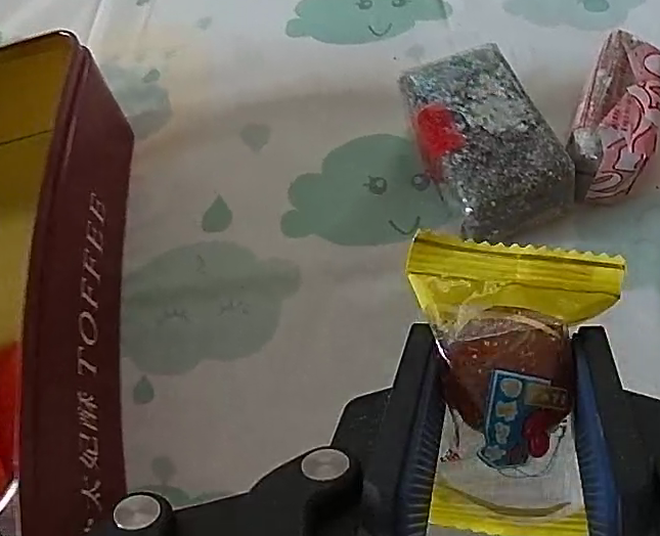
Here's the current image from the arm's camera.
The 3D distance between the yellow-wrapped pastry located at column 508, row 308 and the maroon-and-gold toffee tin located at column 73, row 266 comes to 126 mm.
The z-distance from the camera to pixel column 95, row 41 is 274 mm.
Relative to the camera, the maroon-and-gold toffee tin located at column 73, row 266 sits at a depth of 175 mm.
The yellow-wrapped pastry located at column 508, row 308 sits 110 mm from the camera.
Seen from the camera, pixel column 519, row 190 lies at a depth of 168 mm.
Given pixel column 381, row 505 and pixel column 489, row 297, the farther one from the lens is pixel column 489, row 297.
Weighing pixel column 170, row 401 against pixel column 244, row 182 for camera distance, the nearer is pixel column 170, row 401.
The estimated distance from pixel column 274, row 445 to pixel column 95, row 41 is 206 mm.
